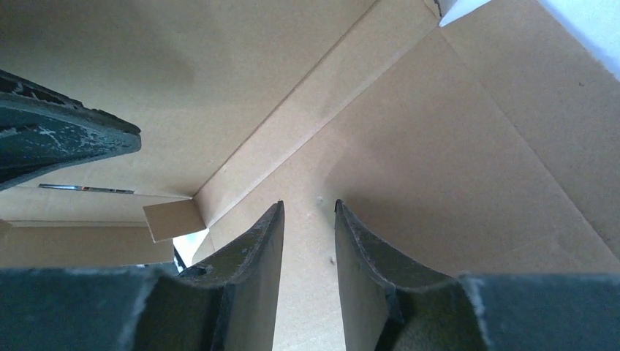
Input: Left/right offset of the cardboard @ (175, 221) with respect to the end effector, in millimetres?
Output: Roughly 94 mm left.
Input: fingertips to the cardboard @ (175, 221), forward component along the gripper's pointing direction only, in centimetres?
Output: Close to 3.2 cm.
